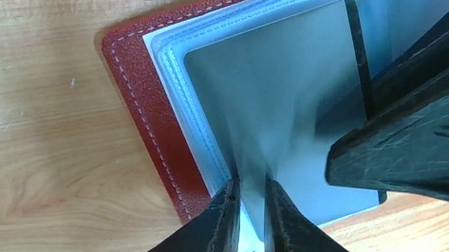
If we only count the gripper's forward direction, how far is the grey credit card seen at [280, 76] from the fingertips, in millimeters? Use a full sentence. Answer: Moving straight along its axis, the tool tip reaches the level of the grey credit card seen at [280, 76] after 23 mm.
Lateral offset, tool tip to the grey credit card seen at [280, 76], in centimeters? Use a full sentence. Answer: The arm's lateral step to align the jaws with the grey credit card seen at [280, 76] is 1.1 cm to the right.
